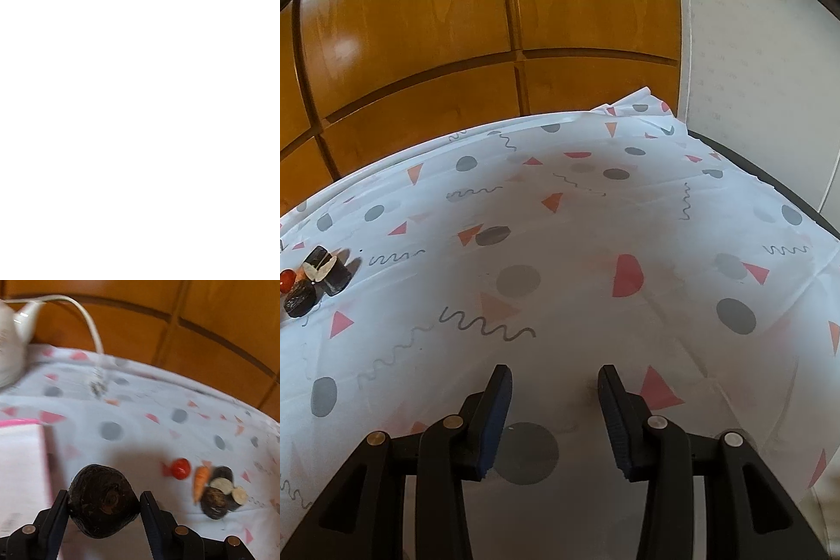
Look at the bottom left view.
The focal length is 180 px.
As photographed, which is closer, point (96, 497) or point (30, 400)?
point (96, 497)

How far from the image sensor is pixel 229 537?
0.066 metres

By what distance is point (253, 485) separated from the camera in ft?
0.931

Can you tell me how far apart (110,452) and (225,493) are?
173mm

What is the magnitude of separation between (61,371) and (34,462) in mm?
222

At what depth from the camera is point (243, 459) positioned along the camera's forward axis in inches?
13.00

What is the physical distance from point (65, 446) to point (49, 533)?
0.502 ft

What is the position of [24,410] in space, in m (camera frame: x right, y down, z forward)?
(-0.162, -0.018, 0.224)

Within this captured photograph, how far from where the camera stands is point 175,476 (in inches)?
8.79

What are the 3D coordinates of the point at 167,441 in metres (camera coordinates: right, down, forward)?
(0.042, 0.032, 0.273)

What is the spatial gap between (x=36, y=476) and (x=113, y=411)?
0.486 ft

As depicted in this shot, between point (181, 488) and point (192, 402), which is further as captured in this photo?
point (192, 402)

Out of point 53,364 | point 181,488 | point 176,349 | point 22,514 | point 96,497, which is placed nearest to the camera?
point 96,497

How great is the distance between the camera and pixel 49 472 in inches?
6.74

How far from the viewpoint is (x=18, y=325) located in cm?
22.5

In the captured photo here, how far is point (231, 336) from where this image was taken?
0.374 m

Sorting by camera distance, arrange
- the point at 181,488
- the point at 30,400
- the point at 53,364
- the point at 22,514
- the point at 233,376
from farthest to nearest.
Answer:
the point at 233,376 → the point at 53,364 → the point at 30,400 → the point at 181,488 → the point at 22,514

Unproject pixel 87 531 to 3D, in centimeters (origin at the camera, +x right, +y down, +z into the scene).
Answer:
(-2.7, 6.2, 8.5)

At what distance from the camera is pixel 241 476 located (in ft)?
0.951

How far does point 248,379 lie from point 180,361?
221 millimetres

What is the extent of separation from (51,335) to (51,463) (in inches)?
11.71

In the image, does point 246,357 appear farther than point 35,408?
Yes

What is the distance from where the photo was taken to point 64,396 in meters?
0.276
